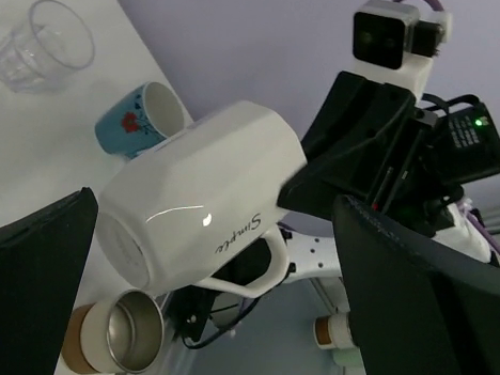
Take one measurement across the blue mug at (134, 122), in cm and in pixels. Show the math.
Actual span ≈ 11.9 cm
Endpoints: (101, 143), (177, 98)
Span in the image = √((177 - 101)² + (143 - 98)²) = 88 px
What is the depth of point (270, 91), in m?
0.785
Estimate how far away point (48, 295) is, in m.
0.112
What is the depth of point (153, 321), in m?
0.439
